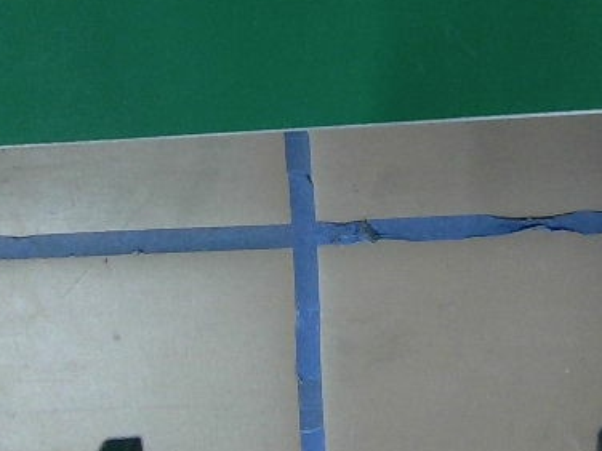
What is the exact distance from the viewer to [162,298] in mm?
315

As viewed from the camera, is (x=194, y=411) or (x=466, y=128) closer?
(x=466, y=128)

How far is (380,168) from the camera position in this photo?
11.75 inches

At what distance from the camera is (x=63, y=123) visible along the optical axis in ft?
0.76

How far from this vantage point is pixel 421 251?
0.30 metres

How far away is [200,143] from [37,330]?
0.352 feet

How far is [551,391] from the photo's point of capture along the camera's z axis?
0.31m

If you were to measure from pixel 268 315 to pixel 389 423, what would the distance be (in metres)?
0.07

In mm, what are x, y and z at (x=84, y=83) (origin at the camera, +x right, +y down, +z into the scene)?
(-67, -44, 230)

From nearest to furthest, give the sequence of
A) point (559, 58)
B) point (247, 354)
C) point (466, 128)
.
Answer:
point (559, 58) < point (466, 128) < point (247, 354)

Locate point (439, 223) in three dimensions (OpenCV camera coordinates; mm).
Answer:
(56, -1, 301)

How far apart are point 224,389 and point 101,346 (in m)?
0.06

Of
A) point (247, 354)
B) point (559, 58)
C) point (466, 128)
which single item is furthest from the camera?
point (247, 354)

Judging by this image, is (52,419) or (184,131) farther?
(52,419)

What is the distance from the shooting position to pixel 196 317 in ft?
1.03

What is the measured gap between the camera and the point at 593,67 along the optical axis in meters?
0.22

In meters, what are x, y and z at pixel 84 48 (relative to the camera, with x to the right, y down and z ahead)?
(-0.067, -0.055, 0.228)

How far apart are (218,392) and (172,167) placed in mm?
98

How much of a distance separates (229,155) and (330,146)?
4.1 centimetres

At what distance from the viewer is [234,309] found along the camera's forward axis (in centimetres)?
31.4

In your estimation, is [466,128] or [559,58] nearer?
[559,58]

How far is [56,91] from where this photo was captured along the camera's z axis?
231 mm

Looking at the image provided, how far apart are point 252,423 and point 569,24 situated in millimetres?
204
